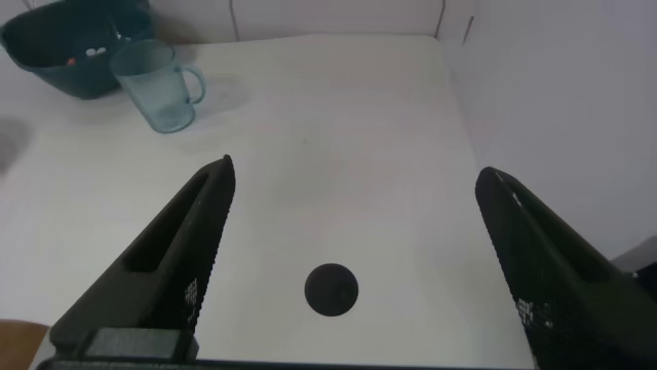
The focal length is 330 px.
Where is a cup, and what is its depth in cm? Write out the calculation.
Pixel: (160, 106)
Opposite edges: (133, 102), (184, 65)
Apparent size = sqrt((184 - 133)^2 + (102 - 65)^2) = 63 px
Real size ≈ 8.5 cm
Distance = focal length * real size / apparent size = 330 * 8.5 / 63 = 44.5 cm
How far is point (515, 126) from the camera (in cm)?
38.1
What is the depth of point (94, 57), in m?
0.496
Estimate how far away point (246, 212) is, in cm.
42.5
